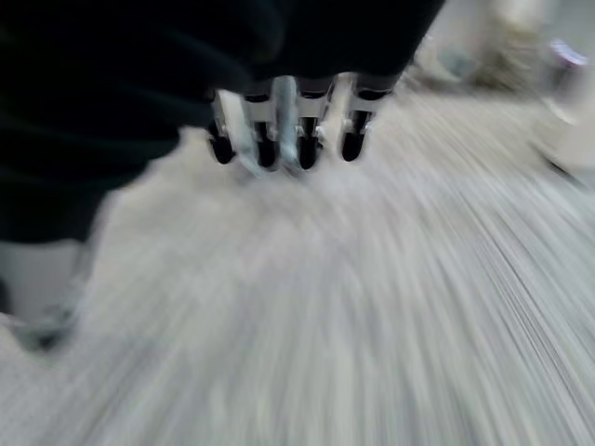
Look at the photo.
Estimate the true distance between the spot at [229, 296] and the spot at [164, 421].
34.5 cm
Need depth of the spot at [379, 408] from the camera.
64.5 cm
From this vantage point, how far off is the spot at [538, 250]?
104.2 cm
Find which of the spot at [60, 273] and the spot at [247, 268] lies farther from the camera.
The spot at [247, 268]
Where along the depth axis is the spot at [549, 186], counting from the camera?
139.8 cm
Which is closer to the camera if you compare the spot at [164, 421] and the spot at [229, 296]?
The spot at [164, 421]
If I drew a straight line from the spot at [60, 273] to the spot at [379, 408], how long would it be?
67.4 cm
